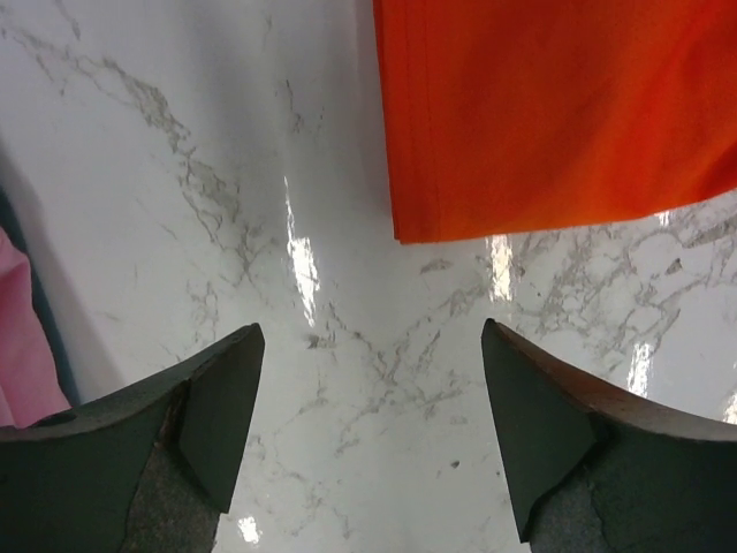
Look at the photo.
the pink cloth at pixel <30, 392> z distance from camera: 0.173 meters.
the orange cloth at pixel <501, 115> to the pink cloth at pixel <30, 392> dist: 0.202 meters.
